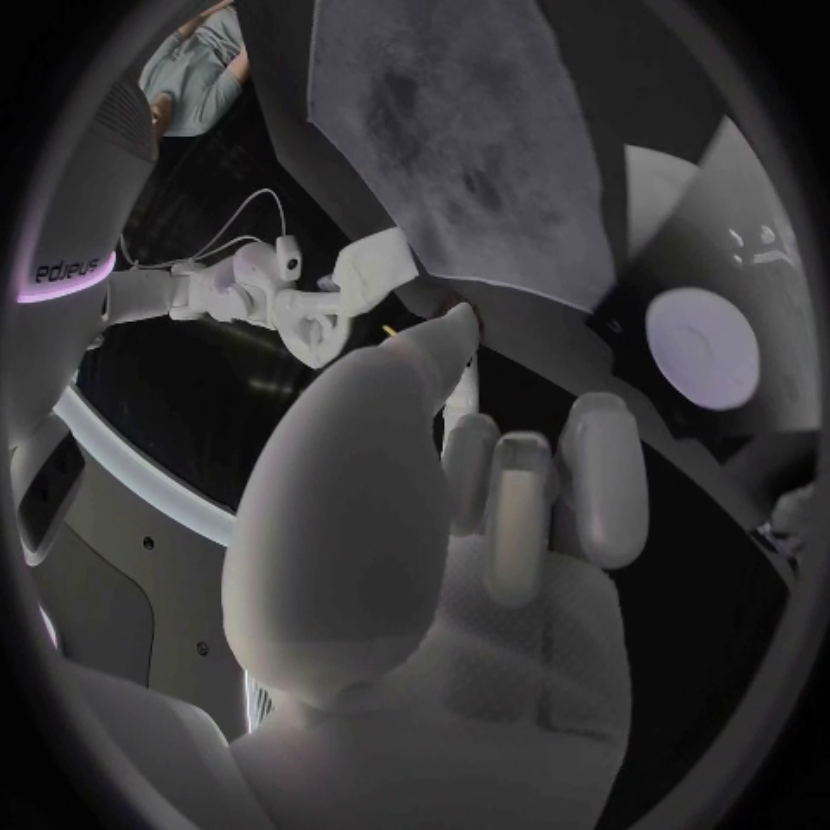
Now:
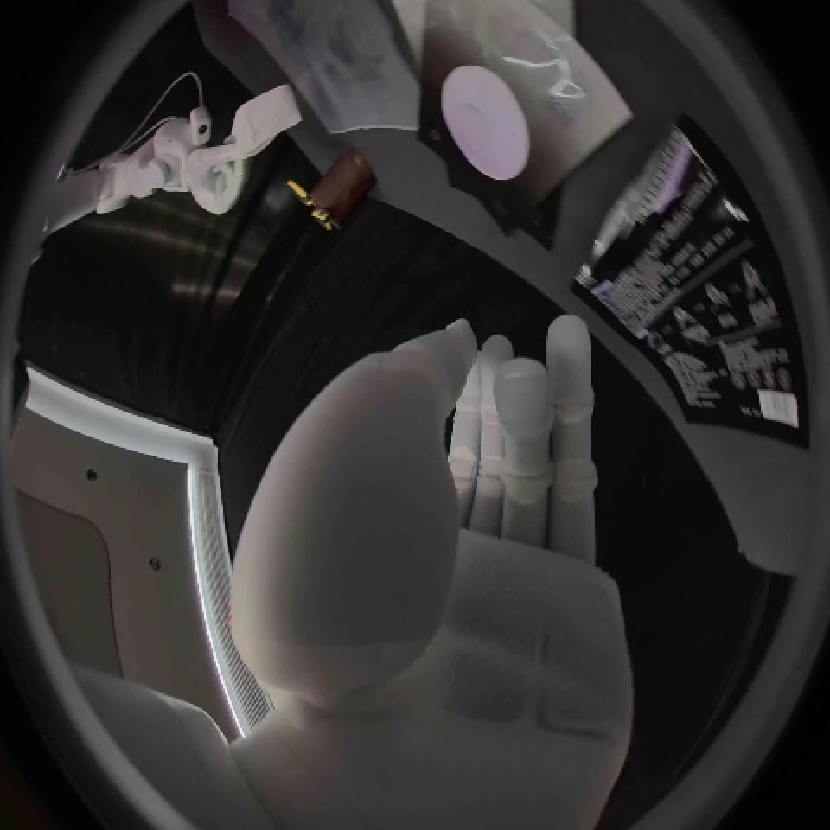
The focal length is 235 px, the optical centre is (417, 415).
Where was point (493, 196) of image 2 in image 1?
[677, 408]
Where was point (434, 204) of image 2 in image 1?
[578, 379]
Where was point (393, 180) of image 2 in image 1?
[518, 339]
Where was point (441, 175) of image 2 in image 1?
[604, 361]
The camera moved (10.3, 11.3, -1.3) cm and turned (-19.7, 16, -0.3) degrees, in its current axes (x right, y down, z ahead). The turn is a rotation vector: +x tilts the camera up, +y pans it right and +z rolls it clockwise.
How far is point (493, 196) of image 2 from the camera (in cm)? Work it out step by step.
Match in image 1: (677, 408)
Lens distortion: too large to triangulate
Depth by eye ≈ 17.7 cm
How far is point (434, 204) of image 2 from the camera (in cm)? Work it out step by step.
Match in image 1: (578, 379)
Lens distortion: too large to triangulate
Depth by eye ≈ 28.3 cm
